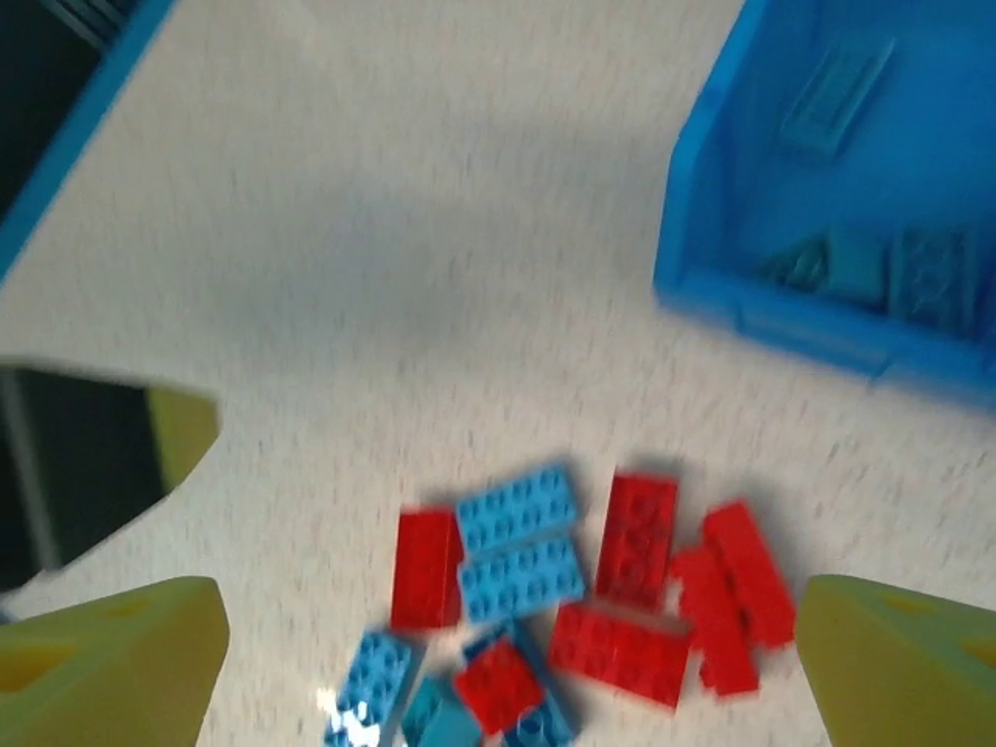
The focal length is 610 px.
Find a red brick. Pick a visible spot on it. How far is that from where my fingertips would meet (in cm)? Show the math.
Where the fingertips would meet: pixel (509, 606), depth: about 9.3 cm
Red brick: pixel (424, 567), depth: about 32.9 cm
Ahead = object depth - fingertip depth = 32.9 - 9.3 = 23.6 cm
Right of the fingertips: about -4.3 cm
Down from the fingertips: about 6.7 cm
Distance = sqrt(ahead^2 + right^2 + down^2) = sqrt(23.6^2 + (-4.3)^2 + 6.7^2) = 24.9 cm
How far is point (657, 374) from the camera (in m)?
0.342
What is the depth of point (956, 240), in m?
0.291
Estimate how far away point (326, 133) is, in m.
0.495
